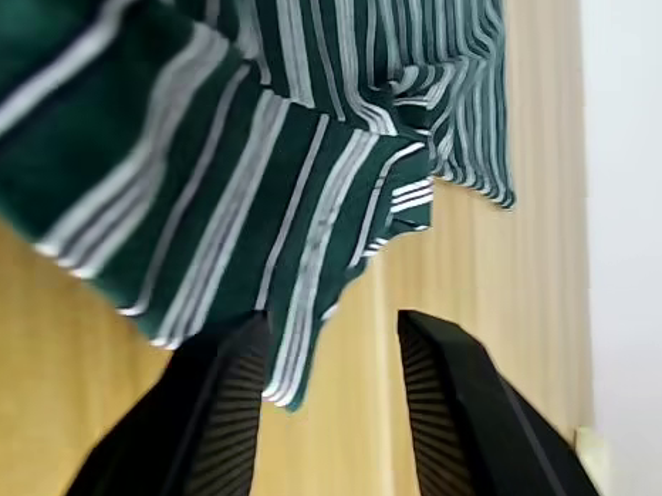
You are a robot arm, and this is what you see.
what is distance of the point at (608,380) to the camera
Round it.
67 centimetres.
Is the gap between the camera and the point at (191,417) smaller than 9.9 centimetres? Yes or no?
Yes.
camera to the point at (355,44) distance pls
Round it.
20 centimetres.
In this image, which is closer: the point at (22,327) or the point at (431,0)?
The point at (22,327).
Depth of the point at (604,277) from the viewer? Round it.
67 centimetres.
